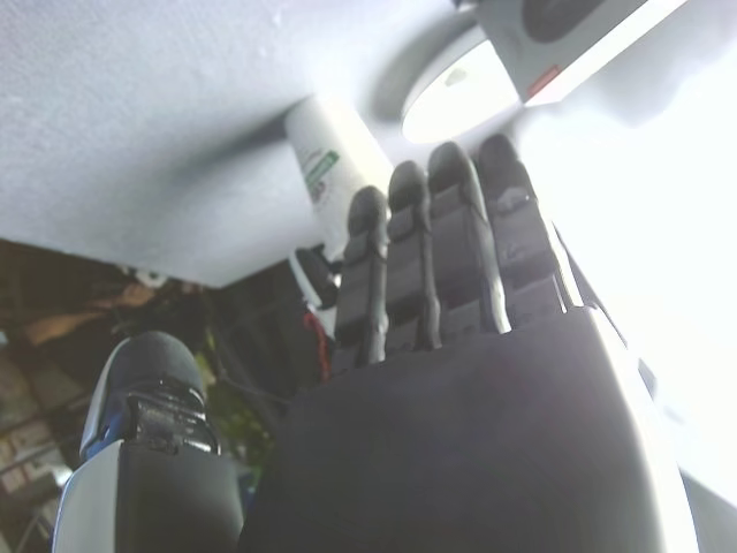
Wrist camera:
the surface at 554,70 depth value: 19 centimetres
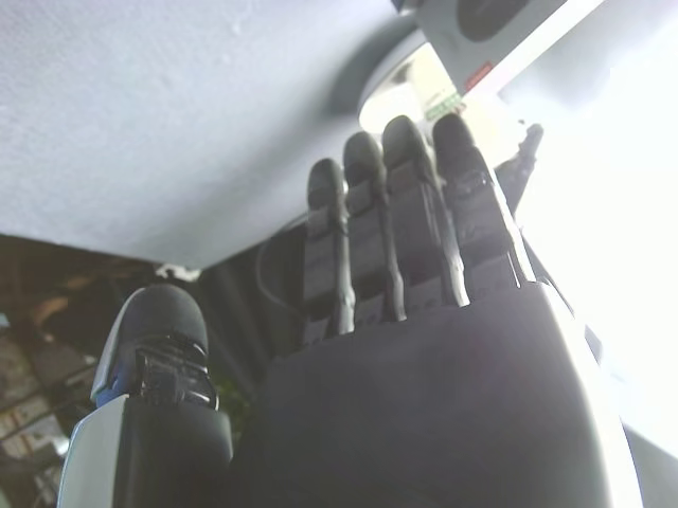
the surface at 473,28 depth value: 19 centimetres
